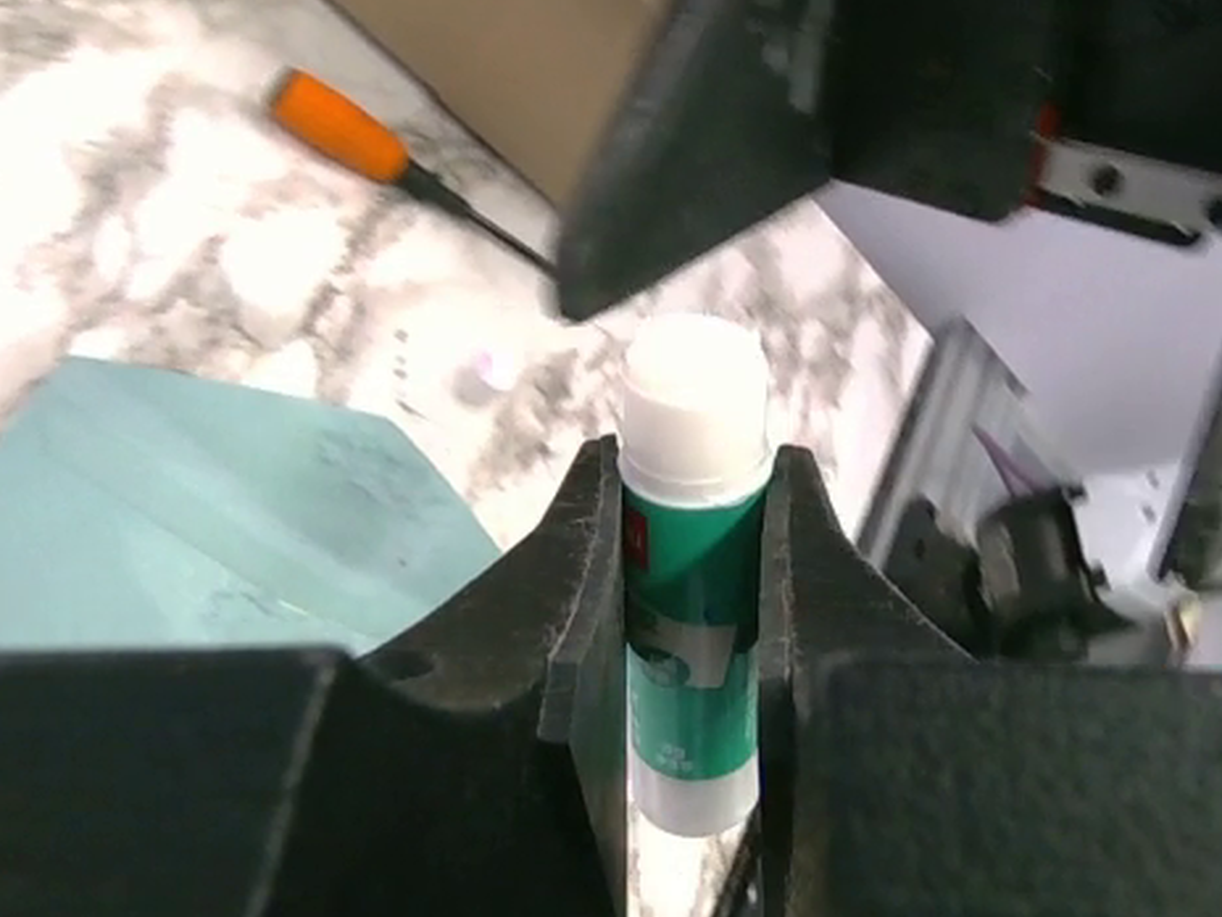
At what distance from the camera does the screwdriver appear? (in centimeters) Leave out the unit.
Answer:
47.2
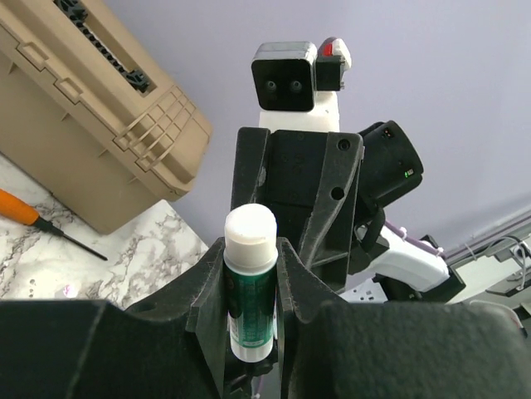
At what distance from the camera does the orange-handled screwdriver appear? (in centimeters) Leave out the unit.
Answer:
42.7
